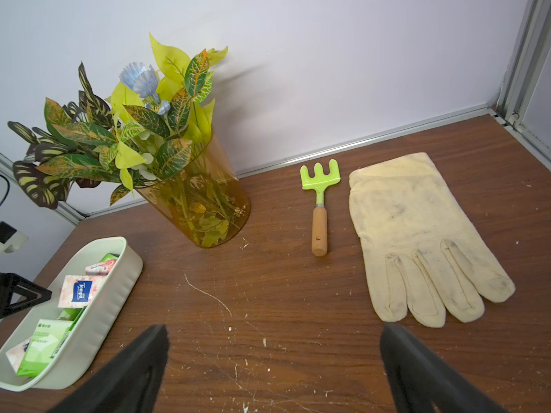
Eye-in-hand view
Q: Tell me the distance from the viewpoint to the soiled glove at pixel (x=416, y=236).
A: 31.4 centimeters
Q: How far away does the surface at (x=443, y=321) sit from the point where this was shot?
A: 24.8 centimeters
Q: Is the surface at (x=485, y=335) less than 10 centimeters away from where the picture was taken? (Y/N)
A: N
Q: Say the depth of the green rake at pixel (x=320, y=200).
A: 41.9 centimeters
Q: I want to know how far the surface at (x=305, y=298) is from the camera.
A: 32.3 centimeters
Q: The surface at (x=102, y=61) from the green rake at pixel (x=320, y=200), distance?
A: 48.7 centimeters
